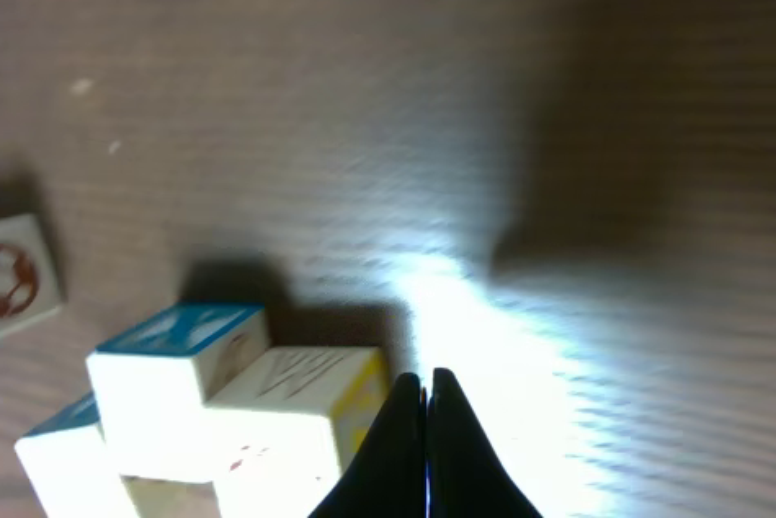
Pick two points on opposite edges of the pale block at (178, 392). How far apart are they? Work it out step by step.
True span: about 4.3 cm
Edge pixels: (178, 306), (178, 481)
Span in pixels = 481 - 306 = 175 px
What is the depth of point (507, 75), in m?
0.11
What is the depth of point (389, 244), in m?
0.12
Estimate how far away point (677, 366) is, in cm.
11.1
